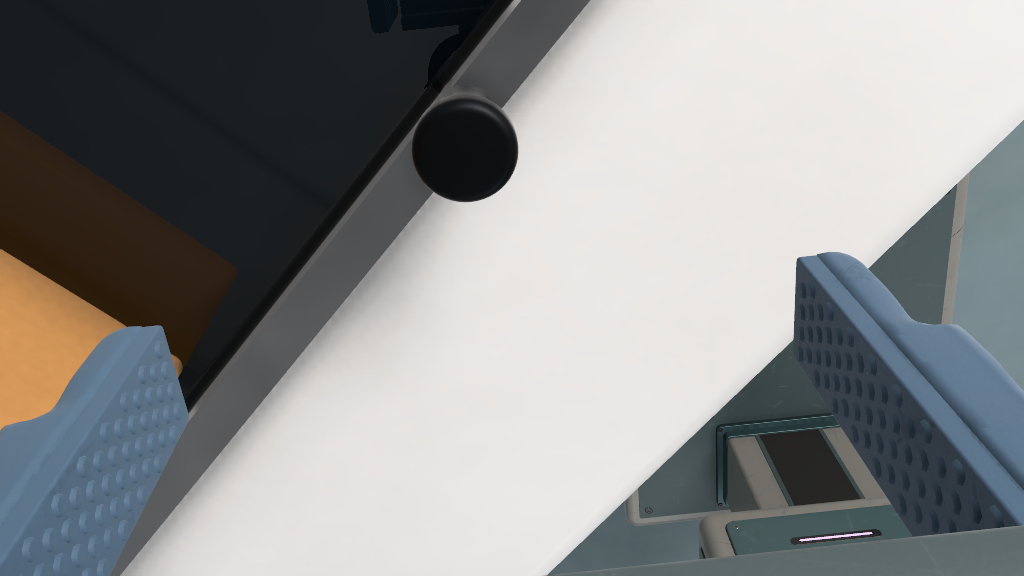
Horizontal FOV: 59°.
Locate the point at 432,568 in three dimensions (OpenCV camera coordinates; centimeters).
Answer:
(-4.2, 14.9, 48.2)

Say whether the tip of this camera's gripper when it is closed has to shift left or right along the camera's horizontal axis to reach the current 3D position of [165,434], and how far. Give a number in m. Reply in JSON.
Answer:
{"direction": "left", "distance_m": 0.054}

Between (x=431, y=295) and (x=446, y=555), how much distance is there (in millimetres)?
151

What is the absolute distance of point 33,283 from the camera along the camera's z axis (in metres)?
0.38

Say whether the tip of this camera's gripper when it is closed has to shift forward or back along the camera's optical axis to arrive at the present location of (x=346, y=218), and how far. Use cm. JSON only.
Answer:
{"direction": "forward", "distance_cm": 21.5}

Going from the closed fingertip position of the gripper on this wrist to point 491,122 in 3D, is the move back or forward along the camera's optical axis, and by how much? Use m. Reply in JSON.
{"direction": "forward", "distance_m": 0.135}

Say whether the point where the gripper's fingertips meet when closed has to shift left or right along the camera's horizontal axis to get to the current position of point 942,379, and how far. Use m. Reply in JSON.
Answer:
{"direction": "right", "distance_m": 0.061}

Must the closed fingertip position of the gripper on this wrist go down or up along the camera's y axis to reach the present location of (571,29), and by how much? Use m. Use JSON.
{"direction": "up", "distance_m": 0.114}

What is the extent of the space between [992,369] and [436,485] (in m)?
0.37

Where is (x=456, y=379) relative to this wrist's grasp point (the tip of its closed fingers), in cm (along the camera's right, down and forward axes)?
(-2.2, 3.4, 27.1)

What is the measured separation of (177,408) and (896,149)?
1.099 feet

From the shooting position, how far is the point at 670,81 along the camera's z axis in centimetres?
37.8

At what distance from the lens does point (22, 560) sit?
10.9 cm

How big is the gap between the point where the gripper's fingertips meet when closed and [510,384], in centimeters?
27.6

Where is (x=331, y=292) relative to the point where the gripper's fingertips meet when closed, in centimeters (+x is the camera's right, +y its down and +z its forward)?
(-7.1, -0.7, 22.2)

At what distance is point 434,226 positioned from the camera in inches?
15.79

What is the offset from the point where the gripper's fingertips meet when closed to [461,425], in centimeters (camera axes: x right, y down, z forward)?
(-2.0, 5.8, 28.2)

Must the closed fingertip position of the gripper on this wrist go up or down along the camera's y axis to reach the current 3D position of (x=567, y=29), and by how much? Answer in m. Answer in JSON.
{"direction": "up", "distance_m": 0.114}

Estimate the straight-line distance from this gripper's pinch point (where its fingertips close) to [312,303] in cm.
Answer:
23.7

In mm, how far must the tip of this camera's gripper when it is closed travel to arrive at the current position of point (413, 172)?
211
